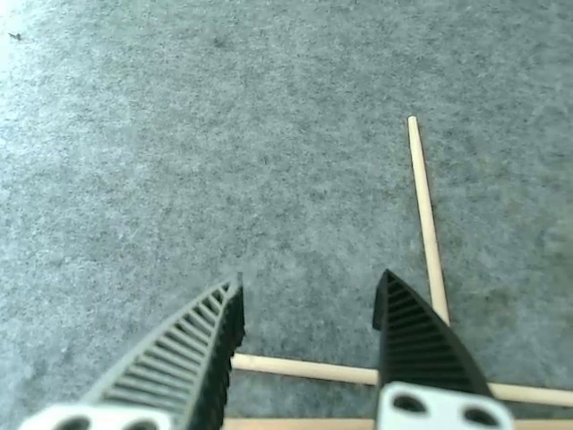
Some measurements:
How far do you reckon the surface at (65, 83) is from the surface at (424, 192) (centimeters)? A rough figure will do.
20cm.
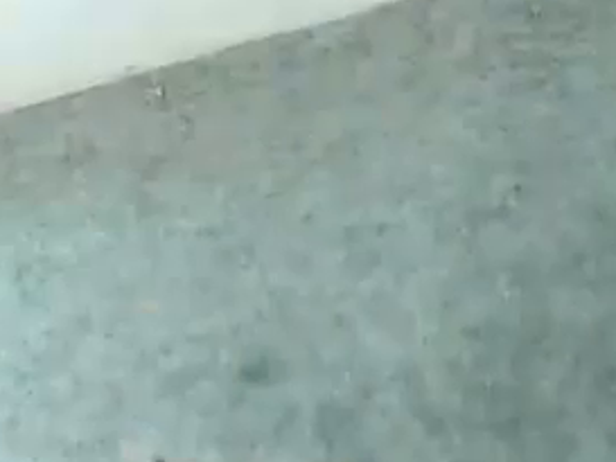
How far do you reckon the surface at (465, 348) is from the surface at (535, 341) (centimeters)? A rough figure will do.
2cm.
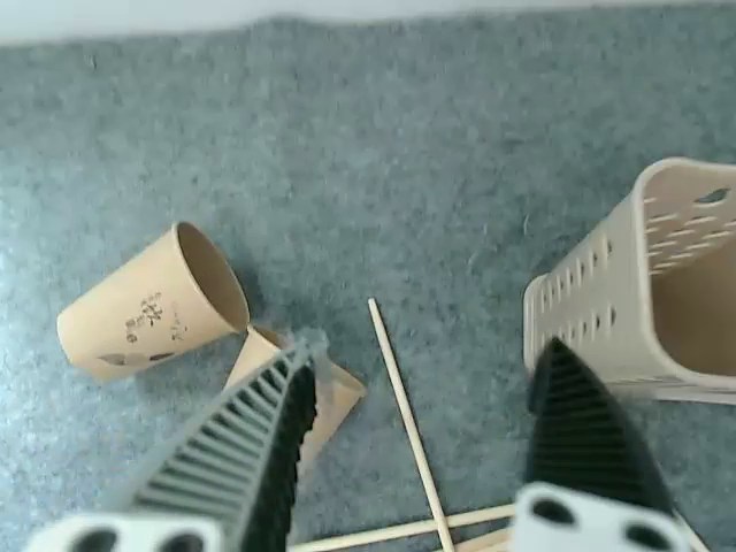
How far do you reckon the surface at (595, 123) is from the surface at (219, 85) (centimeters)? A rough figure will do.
26cm.
